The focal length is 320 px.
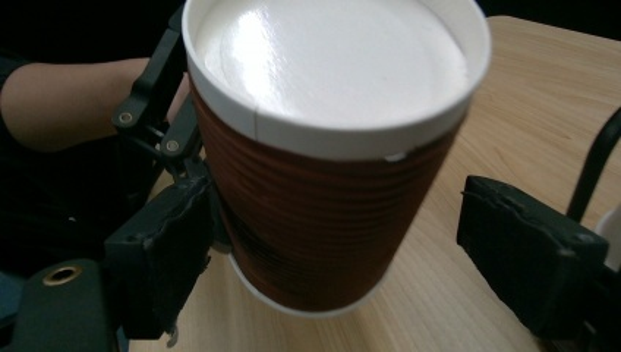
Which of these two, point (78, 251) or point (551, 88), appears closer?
point (78, 251)

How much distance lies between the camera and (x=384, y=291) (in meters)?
0.221

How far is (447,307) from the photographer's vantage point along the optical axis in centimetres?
20.3

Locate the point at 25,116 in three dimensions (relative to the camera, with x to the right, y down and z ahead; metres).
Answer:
(-0.255, -0.054, 0.284)

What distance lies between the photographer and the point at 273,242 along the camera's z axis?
0.100 meters

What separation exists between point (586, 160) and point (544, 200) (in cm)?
14.0

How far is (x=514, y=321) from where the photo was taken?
0.188 meters

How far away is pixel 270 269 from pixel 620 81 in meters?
0.421

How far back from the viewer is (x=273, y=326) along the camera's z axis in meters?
0.222

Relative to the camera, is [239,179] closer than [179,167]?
Yes

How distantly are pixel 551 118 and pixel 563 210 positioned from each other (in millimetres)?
125

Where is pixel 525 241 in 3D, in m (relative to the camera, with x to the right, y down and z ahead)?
(0.048, 0.014, 0.070)

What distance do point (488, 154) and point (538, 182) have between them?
0.049 metres

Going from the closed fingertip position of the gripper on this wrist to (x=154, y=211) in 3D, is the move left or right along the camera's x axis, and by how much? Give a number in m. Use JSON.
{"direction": "left", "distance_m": 0.045}

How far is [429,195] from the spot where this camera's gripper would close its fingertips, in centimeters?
18.8

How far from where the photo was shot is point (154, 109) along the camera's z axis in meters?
0.137

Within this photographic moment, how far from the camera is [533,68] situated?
38.6 centimetres

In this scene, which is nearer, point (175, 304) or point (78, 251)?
point (175, 304)

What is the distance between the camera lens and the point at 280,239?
9.7cm

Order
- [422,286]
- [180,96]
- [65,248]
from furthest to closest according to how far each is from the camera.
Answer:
[65,248] > [422,286] > [180,96]

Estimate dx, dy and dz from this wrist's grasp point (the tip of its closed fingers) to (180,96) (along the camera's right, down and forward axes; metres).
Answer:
(-0.071, -0.047, 0.040)

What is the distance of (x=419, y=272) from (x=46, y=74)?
358mm

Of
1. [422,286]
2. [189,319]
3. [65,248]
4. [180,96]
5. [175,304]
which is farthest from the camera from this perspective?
[65,248]

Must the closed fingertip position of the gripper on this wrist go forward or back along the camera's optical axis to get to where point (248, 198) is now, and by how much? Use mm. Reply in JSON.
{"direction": "back", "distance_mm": 23}

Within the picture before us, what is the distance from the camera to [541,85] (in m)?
0.356

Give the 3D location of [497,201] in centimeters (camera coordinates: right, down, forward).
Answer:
(4.7, 0.6, 7.8)

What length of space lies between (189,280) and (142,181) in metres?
0.381
